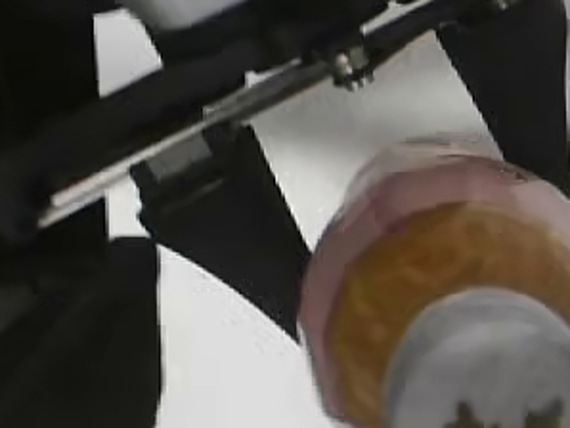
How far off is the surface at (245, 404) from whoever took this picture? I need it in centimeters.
The depth is 35.3 cm.
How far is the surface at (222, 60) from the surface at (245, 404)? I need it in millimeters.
Best guess: 194 mm.
